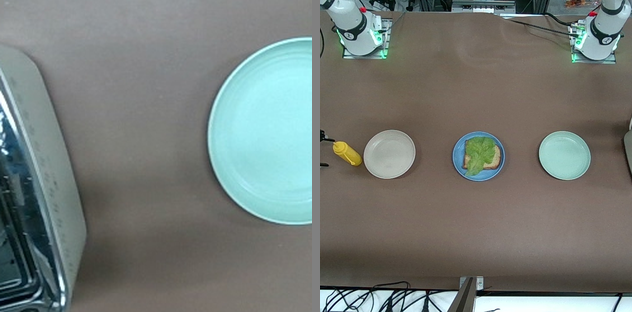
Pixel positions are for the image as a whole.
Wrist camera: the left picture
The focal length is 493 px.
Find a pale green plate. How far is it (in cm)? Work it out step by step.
Pixel: (303, 129)
Edges: (302, 38), (302, 225)
Size in the image = 225 - 38 = 187 px
Physical size: about 20.1 cm
Depth = focal length * physical size / size in the image = 493 * 20.1 / 187 = 53.0 cm
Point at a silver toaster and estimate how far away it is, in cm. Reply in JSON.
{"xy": [43, 161], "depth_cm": 40.1}
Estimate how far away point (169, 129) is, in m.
0.540
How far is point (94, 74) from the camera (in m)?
0.527
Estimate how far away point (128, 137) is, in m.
0.541
